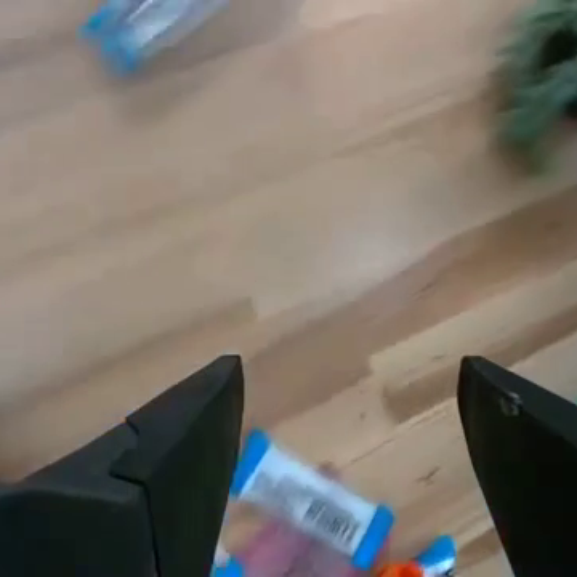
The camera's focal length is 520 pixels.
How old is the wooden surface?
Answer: The photo can't show how old the wooden surface is.
To center the gripper on the blue-and-white bar located at [310, 504], go left or right? Answer in a sentence.
Answer: Relative to the gripper, the blue-and-white bar located at [310, 504] is on the left.
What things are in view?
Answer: Blue-ended wrapped items, a green object, something pink, something orange, a wooden surface, black gripper fingers
By how much should the gripper move forward to bring its tips level with the blue-and-white bar located at [310, 504]? Answer in a sentence.
Answer: The axial distance from the jaws to the blue-and-white bar located at [310, 504] is 123 millimeters.
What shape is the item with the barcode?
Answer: It is roughly a long rectangle.
Give the vertical distance between the gripper's pointing direction and the blue-and-white bar located at [310, 504] in the hand-mounted camera view. Answer in a sentence.
Answer: The up/down move of the end effector in its own frame that lines it up with the blue-and-white bar located at [310, 504] is 143 millimeters down.
